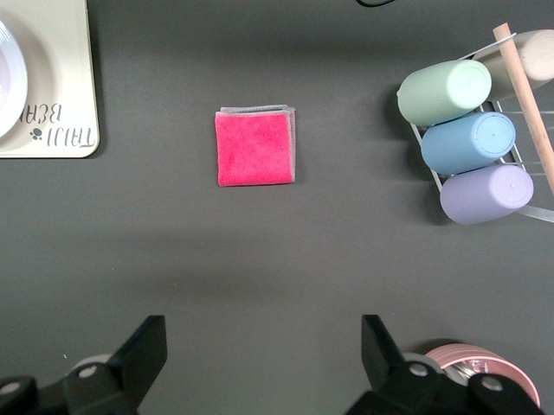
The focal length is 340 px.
Distance between the spot at pixel <441, 303> and the spot at pixel <112, 292> please
[A] 2533 millimeters
[B] 573 millimeters
[C] 1205 millimeters
-> B
Roughly how far is the spot at pixel <122, 40> from the spot at pixel <359, 169> in the actual scene?
[A] 270 millimeters
[B] 424 millimeters
-> B
Tell me how far into the scene the spot at pixel <359, 169> sits, measured from the camera.
[A] 248 millimeters
[B] 538 millimeters
[C] 1163 millimeters
-> B
Range to the spot at pixel <243, 336>?
[A] 1183 millimeters
[B] 590 millimeters
-> B
